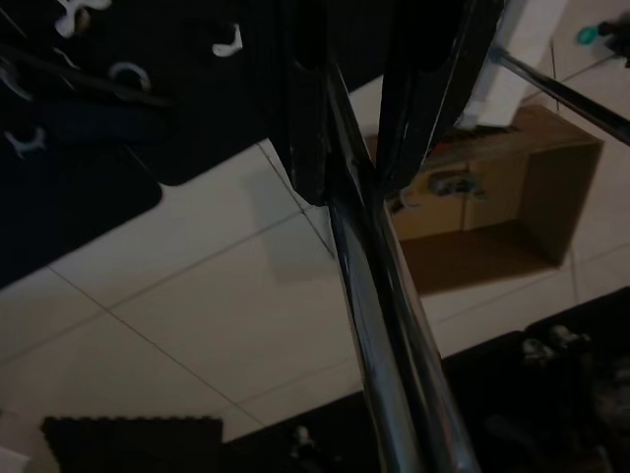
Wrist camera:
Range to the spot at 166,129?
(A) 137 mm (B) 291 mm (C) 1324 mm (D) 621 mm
(D)
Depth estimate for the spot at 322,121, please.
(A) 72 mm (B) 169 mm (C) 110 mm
(A)
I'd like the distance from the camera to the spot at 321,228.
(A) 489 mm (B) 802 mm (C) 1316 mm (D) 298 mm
(B)
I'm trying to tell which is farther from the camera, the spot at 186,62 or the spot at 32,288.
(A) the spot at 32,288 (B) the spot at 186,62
(A)
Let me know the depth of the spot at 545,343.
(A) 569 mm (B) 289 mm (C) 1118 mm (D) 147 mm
(C)
